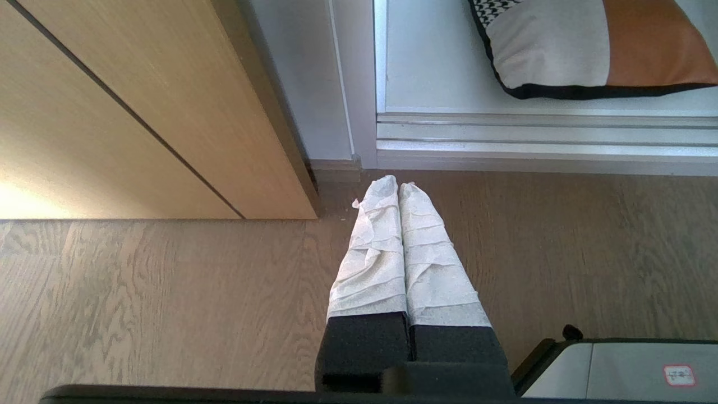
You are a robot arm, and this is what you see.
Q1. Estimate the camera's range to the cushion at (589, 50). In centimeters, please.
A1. ~67.7 cm

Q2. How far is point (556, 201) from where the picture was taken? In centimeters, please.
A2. ~78.5 cm

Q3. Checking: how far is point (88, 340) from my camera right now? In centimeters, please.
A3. ~73.1 cm

